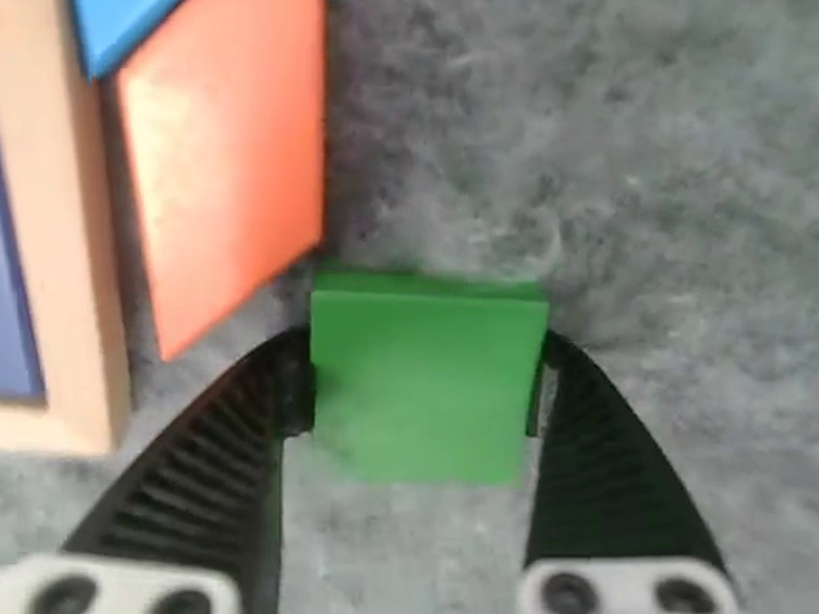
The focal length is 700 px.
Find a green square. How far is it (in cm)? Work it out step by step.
Position in the image: (425, 362)
Edges: (316, 373), (530, 386)
Size in the image = √((530 - 316)² + (386 - 373)²) = 214 px
Actual size ≈ 3.6 cm
Distance from the camera = focal length · actual size / size in the image = 700 · 3.6 / 214 = 11.8 cm
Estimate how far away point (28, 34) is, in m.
0.090
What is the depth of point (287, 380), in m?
0.109
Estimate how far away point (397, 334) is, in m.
0.113
